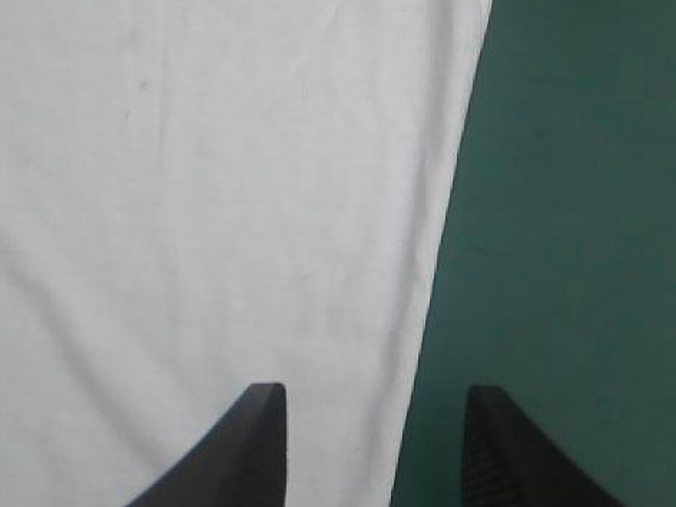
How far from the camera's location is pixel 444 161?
301mm

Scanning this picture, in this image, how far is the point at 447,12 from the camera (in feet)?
1.026

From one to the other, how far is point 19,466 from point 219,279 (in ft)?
0.357

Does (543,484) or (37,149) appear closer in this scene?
(543,484)

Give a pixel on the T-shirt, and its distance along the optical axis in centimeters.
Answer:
(168, 153), 31.5 centimeters

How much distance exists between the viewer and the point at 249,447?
3.72 inches

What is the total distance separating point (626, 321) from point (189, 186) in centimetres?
19.0

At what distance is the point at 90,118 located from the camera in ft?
1.057

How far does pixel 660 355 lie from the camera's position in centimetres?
27.5

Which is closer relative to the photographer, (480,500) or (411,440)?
(480,500)

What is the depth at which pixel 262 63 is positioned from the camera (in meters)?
0.319

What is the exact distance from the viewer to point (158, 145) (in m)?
0.316

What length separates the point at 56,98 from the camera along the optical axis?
326 mm

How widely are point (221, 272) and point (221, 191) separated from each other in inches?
1.44

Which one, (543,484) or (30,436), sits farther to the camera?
(30,436)

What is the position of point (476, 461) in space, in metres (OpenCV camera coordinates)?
(0.021, 0.032, 0.108)

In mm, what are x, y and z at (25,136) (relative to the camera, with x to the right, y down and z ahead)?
(-139, -52, 323)

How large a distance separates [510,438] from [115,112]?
27.1cm
